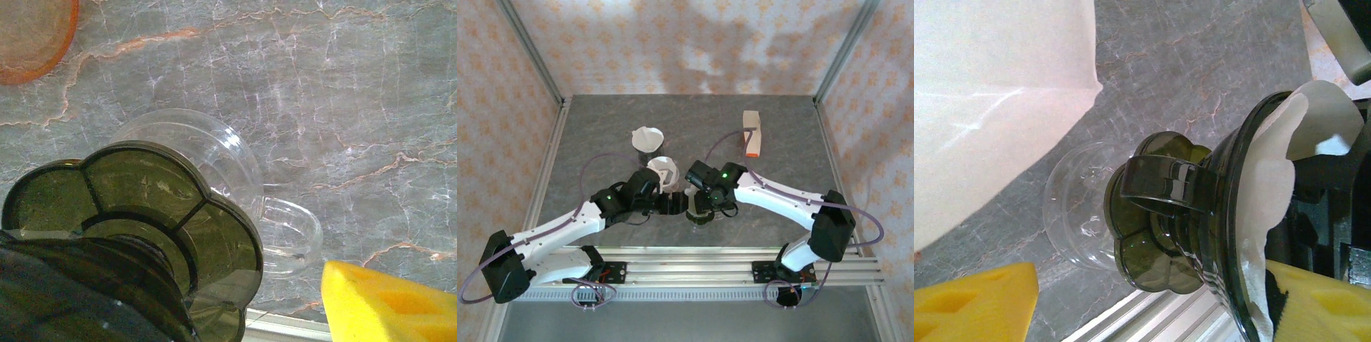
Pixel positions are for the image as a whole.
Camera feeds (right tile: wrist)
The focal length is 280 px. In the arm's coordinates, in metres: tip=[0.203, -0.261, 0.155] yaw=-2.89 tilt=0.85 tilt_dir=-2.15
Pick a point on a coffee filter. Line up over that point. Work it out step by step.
Coffee filter: at (1275, 177)
Going straight down, the gripper lands at: (1017, 232)
Error right in the picture ≈ 0.021 m
Error up in the picture ≈ 0.031 m
Picture right, in the arm's axes = (cos(yaw), sin(yaw)) = (cos(-2.89), sin(-2.89)) = (-0.969, -0.249)
Picture up, in the arm's axes = (-sin(yaw), cos(yaw)) = (0.249, -0.969)
Move = error right · picture right + error up · picture up = 0.021 · (-0.969, -0.249) + 0.031 · (0.249, -0.969) = (-0.013, -0.035) m
Target = tip + move = (0.203, -0.261) + (-0.013, -0.035) = (0.190, -0.296) m
Length of the move = √((-0.013)² + (-0.035)²) = 0.037 m
Lined up already (within 0.02 m)? 0.037 ≥ 0.02, so no
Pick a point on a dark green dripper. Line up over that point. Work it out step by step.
Dark green dripper: at (1199, 235)
Going straight down, the gripper lands at: (1017, 232)
Error right in the picture ≈ 0.019 m
Error up in the picture ≈ 0.012 m
Picture right, in the arm's axes = (cos(yaw), sin(yaw)) = (cos(-2.89), sin(-2.89)) = (-0.969, -0.249)
Picture up, in the arm's axes = (-sin(yaw), cos(yaw)) = (0.249, -0.969)
Move = error right · picture right + error up · picture up = 0.019 · (-0.969, -0.249) + 0.012 · (0.249, -0.969) = (-0.015, -0.016) m
Target = tip + move = (0.203, -0.261) + (-0.015, -0.016) = (0.188, -0.277) m
Length of the move = √((-0.015)² + (-0.016)²) = 0.022 m
Lined up already (within 0.02 m)? 0.022 ≥ 0.02, so no
